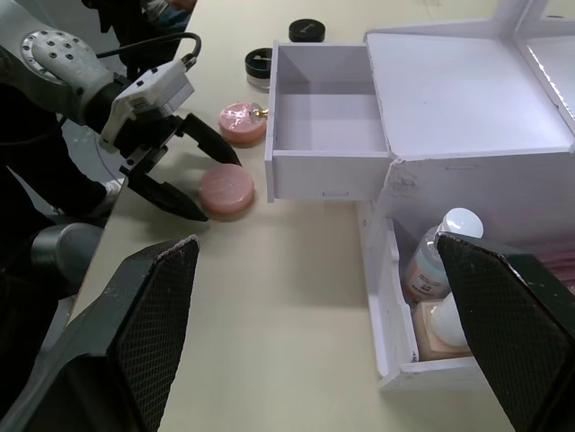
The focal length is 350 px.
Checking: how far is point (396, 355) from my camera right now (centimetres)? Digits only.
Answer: 22.9
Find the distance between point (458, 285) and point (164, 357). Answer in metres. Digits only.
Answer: 0.075
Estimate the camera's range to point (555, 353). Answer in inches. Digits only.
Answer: 2.4
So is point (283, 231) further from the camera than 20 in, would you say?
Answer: no
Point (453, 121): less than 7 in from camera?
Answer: no
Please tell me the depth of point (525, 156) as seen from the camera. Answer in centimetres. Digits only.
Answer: 21.7
